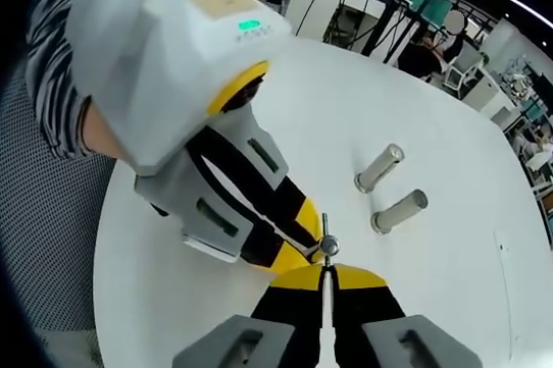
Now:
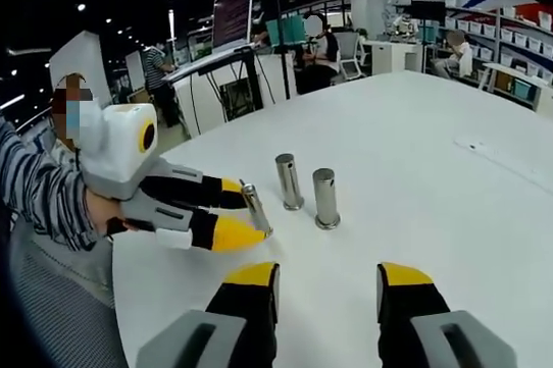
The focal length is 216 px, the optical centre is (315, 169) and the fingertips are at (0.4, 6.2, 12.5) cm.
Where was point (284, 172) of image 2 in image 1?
[385, 161]
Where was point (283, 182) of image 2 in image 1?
[374, 166]
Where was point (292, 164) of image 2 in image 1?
[397, 161]
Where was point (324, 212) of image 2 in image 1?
[387, 219]
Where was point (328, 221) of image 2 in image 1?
[381, 226]
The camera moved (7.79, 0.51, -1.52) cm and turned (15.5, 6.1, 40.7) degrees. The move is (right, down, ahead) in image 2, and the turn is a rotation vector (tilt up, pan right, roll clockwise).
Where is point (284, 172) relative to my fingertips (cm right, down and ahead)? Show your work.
Same point in image 1: (385, 161)
Lens distortion: small
Without the rotation = (385, 161) rotated by (-15.5, -6.1, -40.7) degrees = (360, 180)
Shift in x = 360 − 284 = 76 px
Pixels from centre = 360 − 315 = 45 px
Depth = (focal length × move right − pixels from centre × move ahead) / shift = (216 × 7.79 − 45 × (-1.52)) / 76 = (1682.64 − (-68.4)) / 76 = 1751.04 / 76 = 23.0 cm
Right of the camera = (x − centre x) × depth / focal length = (284 − 315) × 23.0 / 216 = -3.3 cm
Down from the camera = (y − centre y) × depth / focal length = (172 − 169) × 23.0 / 216 = 0.3 cm
From the fingertips = (right, down, depth) − fingertips = (-3.3, 0.3, 23.0) − (0.4, 6.2, 12.5) = (-3.7, -5.9, 10.5) cm
Between the fingers? no
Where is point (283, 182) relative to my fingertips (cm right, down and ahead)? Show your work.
Same point in image 1: (374, 166)
Lens distortion: small
Without the rotation = (374, 166) rotated by (-15.5, -6.1, -40.7) degrees = (356, 190)
Shift in x = 356 − 283 = 73 px
Pixels from centre = 356 − 315 = 41 px
Depth = (focal length × move right − pixels from centre × move ahead) / shift = (216 × 7.79 − 41 × (-1.52)) / 73 = (1682.64 − (-62.32)) / 73 = 1744.96 / 73 = 23.9 cm
Right of the camera = (x − centre x) × depth / focal length = (283 − 315) × 23.9 / 216 = -3.5 cm
Down from the camera = (y − centre y) × depth / focal length = (182 − 169) × 23.9 / 216 = 1.4 cm
From the fingertips = (right, down, depth) − fingertips = (-3.5, 1.4, 23.9) − (0.4, 6.2, 12.5) = (-3.9, -4.8, 11.4) cm
Between the fingers? no
